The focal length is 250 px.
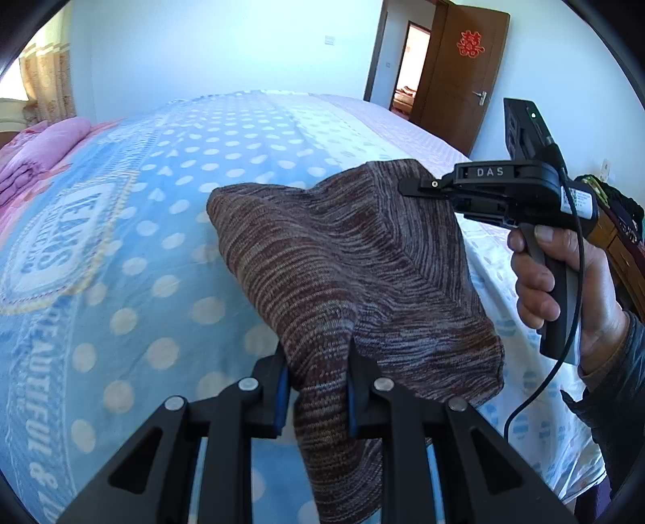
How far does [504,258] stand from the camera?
30.5 centimetres

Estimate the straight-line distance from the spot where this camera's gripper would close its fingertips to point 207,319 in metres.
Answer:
0.115

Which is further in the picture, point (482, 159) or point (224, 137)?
point (482, 159)

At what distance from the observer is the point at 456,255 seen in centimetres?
19.1

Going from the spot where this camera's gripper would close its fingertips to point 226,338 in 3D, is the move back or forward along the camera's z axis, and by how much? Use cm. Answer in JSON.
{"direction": "forward", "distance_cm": 5.7}

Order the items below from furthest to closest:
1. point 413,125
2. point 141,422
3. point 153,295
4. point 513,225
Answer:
point 413,125
point 153,295
point 513,225
point 141,422

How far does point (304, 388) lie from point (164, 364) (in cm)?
13.8

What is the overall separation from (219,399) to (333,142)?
53.7cm

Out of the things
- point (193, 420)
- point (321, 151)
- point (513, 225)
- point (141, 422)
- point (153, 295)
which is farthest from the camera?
point (321, 151)

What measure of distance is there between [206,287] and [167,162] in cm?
32.6

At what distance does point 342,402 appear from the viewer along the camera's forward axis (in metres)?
0.085

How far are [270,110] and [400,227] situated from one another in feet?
2.313

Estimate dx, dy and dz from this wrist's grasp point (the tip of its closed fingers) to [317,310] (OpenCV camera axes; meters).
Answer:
(0.001, -0.020, -0.028)

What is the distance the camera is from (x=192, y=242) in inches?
10.09

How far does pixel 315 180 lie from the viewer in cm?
35.8

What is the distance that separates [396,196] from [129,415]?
291mm

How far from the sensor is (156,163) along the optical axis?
37.0 centimetres

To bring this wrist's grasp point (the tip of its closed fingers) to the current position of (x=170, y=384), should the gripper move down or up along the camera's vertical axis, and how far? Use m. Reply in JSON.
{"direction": "down", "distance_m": 0.048}

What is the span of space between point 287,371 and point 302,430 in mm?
26

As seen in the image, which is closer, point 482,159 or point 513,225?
point 513,225

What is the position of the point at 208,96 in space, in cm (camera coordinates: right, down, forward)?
(-53.2, -89.6, 90.8)

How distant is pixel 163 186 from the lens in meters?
0.321

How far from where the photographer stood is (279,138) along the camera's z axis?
47.1 cm

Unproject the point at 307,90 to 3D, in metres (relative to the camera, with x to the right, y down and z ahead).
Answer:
(-0.061, -1.593, 1.697)

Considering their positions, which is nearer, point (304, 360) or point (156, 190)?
point (304, 360)

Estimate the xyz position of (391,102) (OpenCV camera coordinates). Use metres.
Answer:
(1.257, -2.844, 3.205)

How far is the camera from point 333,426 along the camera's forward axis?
0.270ft
